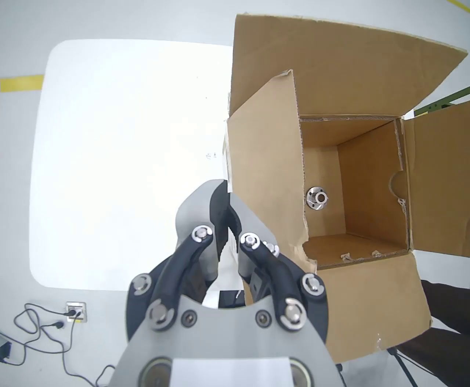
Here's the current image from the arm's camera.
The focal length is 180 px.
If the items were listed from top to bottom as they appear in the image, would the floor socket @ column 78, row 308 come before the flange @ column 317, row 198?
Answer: no
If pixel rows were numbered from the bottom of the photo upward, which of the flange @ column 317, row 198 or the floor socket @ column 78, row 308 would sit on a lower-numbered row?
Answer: the floor socket
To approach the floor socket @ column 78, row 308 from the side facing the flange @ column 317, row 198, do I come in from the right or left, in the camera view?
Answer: right
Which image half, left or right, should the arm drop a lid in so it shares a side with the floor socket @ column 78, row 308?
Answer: left
